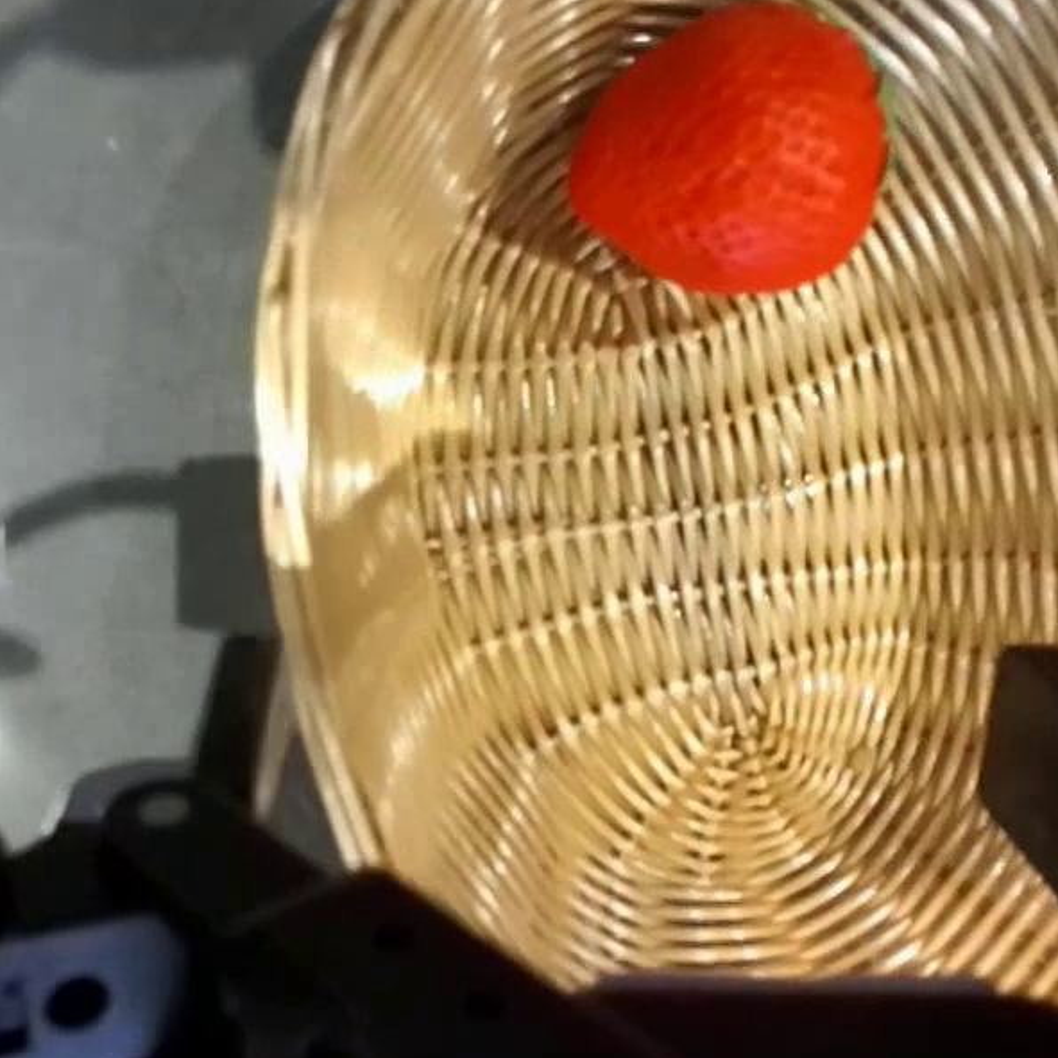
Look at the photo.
To reach the oval wicker basket seen at 674,527, which vertical direction in the picture must the red strawberry seen at 729,154 travel? down
Is the width of the red strawberry seen at 729,154 greater than 8.5 centimeters? (Y/N) N
